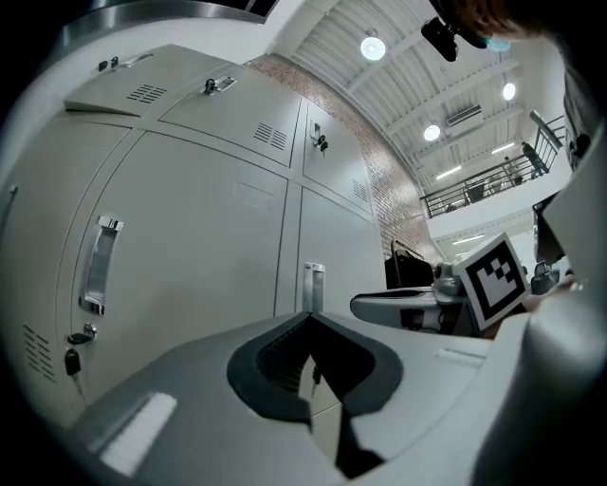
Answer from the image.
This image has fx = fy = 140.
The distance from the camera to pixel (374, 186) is 155.0 centimetres.
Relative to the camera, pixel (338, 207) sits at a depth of 31.8 centimetres.
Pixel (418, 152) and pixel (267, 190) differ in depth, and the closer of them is pixel (267, 190).
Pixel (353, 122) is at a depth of 197.5 centimetres.
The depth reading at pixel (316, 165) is 31.5 centimetres.
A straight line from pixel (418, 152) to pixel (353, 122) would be 360.0 centimetres long.
